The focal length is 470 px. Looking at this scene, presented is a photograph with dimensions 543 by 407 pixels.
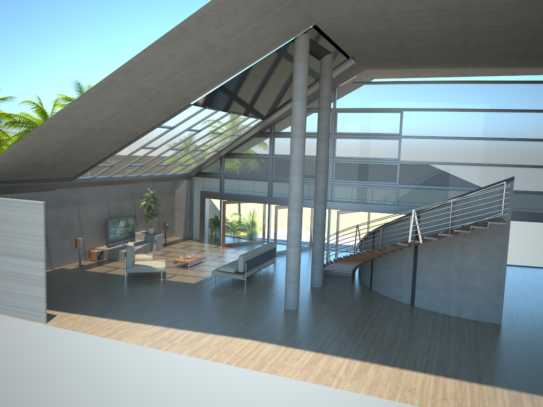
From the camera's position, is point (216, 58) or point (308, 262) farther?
point (308, 262)

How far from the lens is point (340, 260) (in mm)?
13461

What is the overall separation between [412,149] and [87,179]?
11.1 meters

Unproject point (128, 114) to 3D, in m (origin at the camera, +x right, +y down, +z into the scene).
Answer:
(-3.53, -2.20, 11.57)

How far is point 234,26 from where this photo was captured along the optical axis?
965 centimetres

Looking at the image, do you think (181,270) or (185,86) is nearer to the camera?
(185,86)

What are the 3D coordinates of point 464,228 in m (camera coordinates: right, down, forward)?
(4.54, 0.58, 11.07)

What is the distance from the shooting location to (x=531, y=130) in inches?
629

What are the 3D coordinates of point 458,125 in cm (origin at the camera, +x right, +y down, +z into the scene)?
(653, -273, 1642)

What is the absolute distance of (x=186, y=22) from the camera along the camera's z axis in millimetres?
8700

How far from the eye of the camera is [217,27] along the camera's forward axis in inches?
369

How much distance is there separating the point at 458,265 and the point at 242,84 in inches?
292

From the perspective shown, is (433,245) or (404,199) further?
(404,199)

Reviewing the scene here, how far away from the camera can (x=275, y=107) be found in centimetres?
1649

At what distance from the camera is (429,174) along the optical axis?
16.8 meters

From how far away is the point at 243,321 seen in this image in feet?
36.5

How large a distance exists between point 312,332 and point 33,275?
21.0 ft

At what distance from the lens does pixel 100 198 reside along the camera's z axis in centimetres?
1725

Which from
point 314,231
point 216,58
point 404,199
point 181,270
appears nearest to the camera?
point 216,58

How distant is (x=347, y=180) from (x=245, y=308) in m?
7.48

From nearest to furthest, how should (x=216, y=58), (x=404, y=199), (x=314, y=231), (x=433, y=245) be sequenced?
(x=216, y=58) < (x=433, y=245) < (x=314, y=231) < (x=404, y=199)

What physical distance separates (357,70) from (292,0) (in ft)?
24.5

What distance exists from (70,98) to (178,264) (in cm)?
1191
